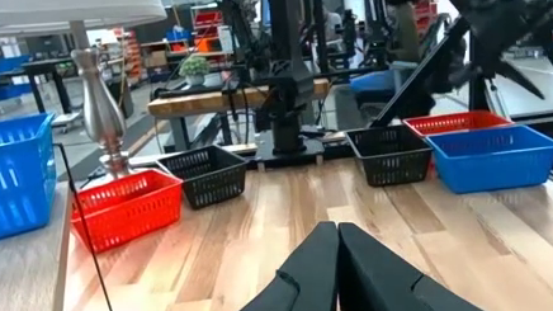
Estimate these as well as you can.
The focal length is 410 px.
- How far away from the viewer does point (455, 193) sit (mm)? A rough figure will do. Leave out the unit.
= 565
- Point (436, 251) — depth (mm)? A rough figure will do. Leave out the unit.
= 441
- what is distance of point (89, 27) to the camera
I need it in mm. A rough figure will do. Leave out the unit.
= 580
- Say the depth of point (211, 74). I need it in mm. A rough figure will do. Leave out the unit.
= 2389
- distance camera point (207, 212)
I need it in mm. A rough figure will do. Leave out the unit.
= 629
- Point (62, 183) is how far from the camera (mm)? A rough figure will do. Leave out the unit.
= 369
